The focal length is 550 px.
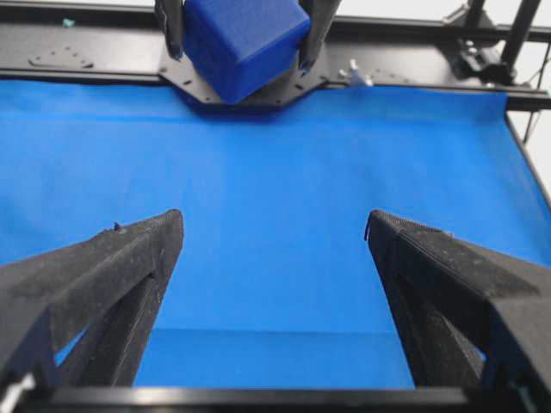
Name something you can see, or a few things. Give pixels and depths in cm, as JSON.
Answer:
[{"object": "black frame rail", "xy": [87, 60], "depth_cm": 63.1}, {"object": "block", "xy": [242, 39], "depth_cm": 33.9}]

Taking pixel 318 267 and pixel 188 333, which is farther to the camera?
pixel 318 267

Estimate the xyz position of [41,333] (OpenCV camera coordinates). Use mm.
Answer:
(-37, 21, 89)

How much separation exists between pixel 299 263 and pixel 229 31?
19.8 centimetres

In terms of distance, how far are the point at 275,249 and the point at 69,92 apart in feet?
0.963

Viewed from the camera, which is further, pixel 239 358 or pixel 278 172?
pixel 278 172

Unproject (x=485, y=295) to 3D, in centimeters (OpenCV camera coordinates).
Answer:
(3.8, 1.6, 9.4)

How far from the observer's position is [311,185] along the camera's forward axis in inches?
20.30

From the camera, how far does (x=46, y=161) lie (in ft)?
1.690

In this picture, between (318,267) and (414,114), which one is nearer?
(318,267)

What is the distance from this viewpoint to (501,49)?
2.365 ft

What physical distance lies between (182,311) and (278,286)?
0.077m

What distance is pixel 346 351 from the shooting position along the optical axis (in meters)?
0.396

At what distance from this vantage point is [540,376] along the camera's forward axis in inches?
3.15

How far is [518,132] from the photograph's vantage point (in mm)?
597

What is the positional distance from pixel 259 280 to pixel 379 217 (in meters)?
0.290

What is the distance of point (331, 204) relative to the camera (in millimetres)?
500

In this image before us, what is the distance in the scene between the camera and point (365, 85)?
0.598 m
